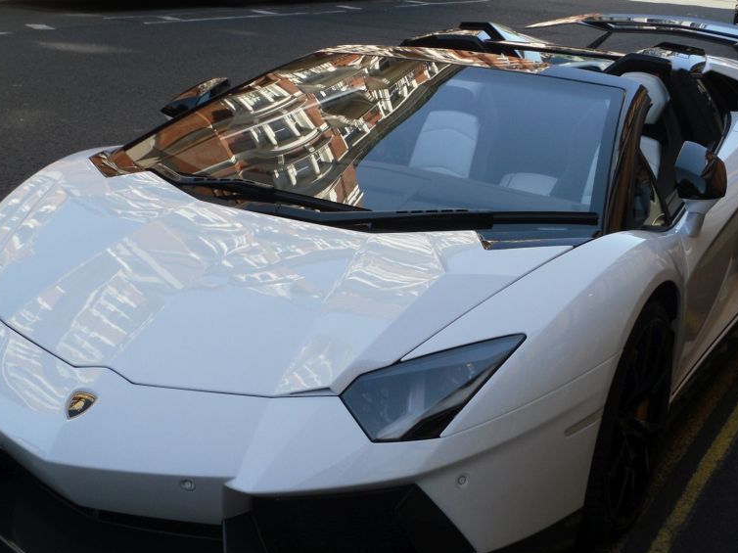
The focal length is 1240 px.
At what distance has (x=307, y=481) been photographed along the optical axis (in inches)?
96.8

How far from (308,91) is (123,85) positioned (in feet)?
21.9

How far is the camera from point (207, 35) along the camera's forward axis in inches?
567

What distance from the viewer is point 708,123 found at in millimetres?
4365

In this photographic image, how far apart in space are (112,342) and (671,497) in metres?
1.77

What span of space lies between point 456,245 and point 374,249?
21cm

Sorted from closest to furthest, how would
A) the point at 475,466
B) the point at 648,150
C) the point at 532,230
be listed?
1. the point at 475,466
2. the point at 532,230
3. the point at 648,150

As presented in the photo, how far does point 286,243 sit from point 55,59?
30.5 ft

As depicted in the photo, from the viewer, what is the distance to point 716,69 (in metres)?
5.03

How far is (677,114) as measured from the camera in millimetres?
4391

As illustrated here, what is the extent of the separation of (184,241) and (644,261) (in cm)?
118

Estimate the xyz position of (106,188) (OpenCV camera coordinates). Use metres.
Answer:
(-0.74, -0.25, 3.54)

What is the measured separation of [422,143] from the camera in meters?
3.69

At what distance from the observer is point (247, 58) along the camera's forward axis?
12.5 metres

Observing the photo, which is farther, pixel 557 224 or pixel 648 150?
pixel 648 150

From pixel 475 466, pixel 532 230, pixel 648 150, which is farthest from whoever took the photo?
pixel 648 150

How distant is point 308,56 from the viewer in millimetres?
4494

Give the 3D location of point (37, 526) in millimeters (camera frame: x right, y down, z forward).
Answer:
(-708, 533, 2672)

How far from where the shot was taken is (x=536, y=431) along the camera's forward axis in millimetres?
2719

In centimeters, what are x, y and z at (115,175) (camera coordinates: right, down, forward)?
(-74, -30, 367)

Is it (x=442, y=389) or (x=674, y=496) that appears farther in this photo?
(x=674, y=496)

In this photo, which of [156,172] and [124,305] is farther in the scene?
[156,172]

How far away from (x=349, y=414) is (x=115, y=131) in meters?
6.25
